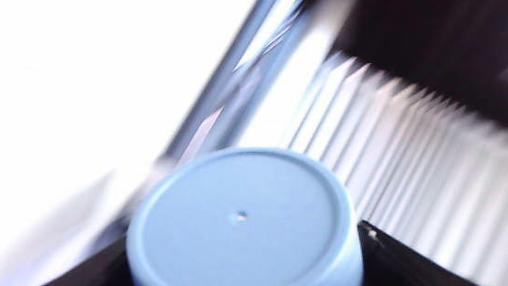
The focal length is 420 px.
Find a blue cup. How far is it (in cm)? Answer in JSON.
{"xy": [245, 257], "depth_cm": 9.3}
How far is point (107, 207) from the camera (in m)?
1.341
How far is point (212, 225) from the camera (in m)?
0.101
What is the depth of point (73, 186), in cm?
110.6
